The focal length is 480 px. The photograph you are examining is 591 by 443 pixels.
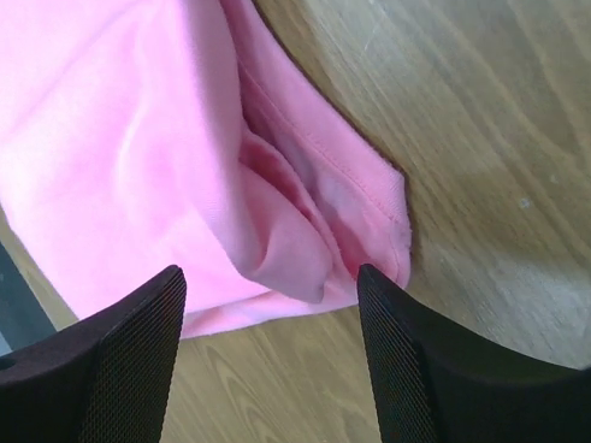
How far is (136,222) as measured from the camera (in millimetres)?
208

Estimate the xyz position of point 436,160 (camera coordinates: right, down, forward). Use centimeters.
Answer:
(4.5, -1.9, 15.1)

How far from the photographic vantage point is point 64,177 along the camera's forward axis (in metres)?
0.207

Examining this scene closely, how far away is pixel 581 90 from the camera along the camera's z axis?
122 millimetres

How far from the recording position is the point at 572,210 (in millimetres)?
134

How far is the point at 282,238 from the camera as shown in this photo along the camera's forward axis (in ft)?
0.535

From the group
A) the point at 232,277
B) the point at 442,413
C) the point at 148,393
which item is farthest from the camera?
the point at 232,277

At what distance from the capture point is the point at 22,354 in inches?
3.24

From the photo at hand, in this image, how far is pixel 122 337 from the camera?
95 mm

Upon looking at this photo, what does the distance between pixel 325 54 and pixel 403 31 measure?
2.8cm

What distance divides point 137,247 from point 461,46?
6.16 inches

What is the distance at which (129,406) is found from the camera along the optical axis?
0.322 ft

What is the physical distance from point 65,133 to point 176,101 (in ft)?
0.225

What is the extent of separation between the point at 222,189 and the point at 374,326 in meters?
0.064

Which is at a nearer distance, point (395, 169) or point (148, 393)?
point (148, 393)

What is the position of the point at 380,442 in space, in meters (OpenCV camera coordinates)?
(0.039, 0.100, 0.216)

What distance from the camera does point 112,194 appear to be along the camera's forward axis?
0.206 meters

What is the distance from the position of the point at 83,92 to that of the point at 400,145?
12.4 cm

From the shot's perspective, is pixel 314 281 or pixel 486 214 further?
pixel 314 281

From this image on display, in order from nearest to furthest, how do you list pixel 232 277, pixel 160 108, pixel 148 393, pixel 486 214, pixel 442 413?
1. pixel 442 413
2. pixel 148 393
3. pixel 486 214
4. pixel 160 108
5. pixel 232 277

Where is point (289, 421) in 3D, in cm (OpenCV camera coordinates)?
(-0.3, 10.4, 24.9)

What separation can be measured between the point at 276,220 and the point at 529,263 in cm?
8.1

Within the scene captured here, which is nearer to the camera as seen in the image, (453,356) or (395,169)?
(453,356)
